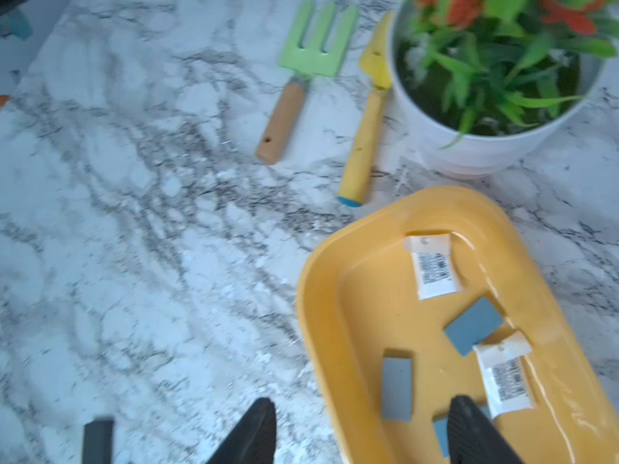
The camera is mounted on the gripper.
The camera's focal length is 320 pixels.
Do you disagree or agree: the gripper isn't to the left of the blue-grey eraser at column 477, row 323 in the wrist camera image. Format: JSON
Answer: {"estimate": "disagree"}
Suppose the picture is rotated 360 degrees. Which side of the gripper would the blue-grey eraser then be on, right or left? Format: JSON
Answer: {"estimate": "right"}
